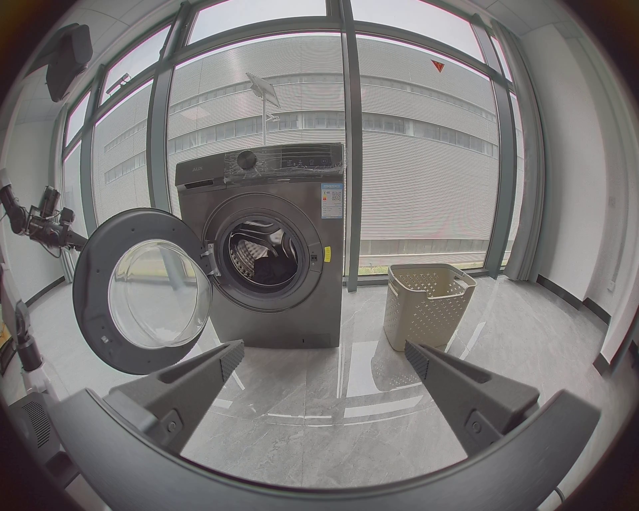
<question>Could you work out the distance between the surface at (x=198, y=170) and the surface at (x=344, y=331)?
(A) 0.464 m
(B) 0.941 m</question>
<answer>B</answer>
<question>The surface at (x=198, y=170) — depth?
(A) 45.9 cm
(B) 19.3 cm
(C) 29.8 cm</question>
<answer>A</answer>
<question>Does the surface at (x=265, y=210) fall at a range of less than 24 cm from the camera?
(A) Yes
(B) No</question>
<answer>B</answer>
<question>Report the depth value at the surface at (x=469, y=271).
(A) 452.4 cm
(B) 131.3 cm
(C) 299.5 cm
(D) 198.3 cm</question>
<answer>B</answer>
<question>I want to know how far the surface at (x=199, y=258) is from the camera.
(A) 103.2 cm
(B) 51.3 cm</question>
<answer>B</answer>
